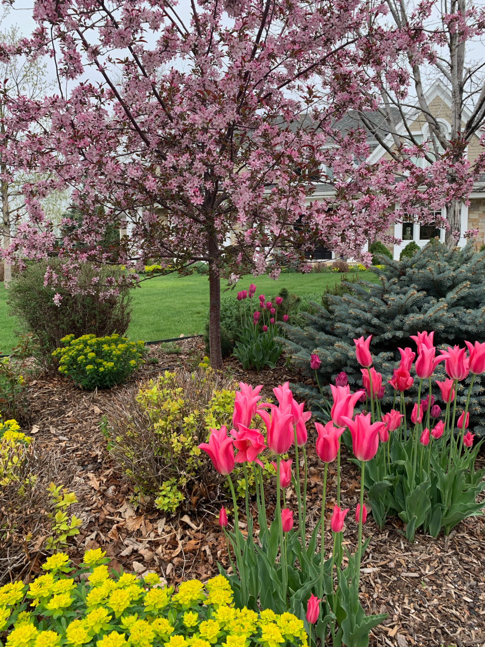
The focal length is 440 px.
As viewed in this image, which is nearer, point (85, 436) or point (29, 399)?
point (85, 436)

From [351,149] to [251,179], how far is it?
4.56 feet

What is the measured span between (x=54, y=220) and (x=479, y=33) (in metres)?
18.9

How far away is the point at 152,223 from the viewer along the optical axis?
4.11 metres

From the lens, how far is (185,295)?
40.5 ft

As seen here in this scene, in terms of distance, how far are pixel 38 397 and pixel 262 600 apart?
11.5 ft

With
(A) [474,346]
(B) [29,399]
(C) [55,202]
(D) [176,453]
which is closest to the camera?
(A) [474,346]

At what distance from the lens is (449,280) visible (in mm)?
3732

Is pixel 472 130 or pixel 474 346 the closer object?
pixel 474 346

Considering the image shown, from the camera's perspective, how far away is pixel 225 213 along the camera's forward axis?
13.9ft

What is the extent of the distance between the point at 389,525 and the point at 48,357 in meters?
4.09

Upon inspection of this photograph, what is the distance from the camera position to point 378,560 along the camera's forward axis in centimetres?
230

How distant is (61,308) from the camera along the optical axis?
5.29m

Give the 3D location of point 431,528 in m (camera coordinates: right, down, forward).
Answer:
(1.04, 1.13, 2.44)

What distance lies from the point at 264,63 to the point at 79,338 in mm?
3113

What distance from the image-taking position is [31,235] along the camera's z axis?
13.2ft

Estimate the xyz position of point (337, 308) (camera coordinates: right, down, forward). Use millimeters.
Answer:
(841, -133, 3928)

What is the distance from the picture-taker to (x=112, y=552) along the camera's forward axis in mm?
2348

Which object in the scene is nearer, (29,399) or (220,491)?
(220,491)

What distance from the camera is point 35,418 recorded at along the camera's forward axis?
12.8 feet

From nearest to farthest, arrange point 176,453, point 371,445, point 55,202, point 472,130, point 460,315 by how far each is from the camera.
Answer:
point 371,445
point 176,453
point 460,315
point 472,130
point 55,202

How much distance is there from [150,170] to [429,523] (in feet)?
10.9

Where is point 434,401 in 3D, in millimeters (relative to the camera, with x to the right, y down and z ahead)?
(1354, 550, 3129)
